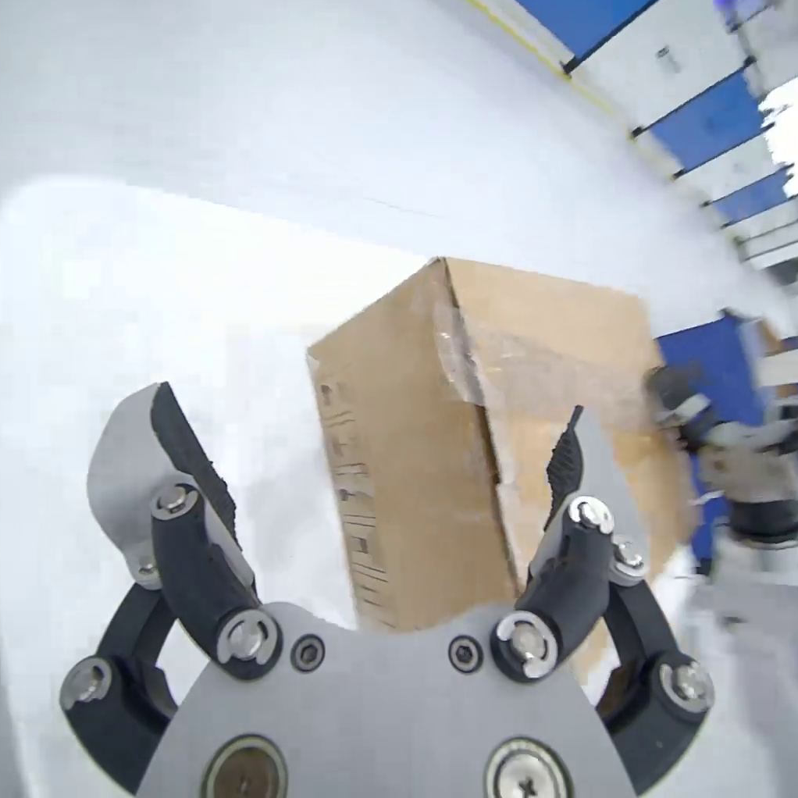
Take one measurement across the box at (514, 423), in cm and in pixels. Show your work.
Real span ≈ 26.5 cm
Edges: (330, 466), (642, 395)
Span in the image = √((642 - 330)² + (466 - 395)²) = 320 px
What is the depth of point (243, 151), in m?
1.021
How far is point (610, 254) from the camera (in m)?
2.509
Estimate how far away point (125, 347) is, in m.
0.233
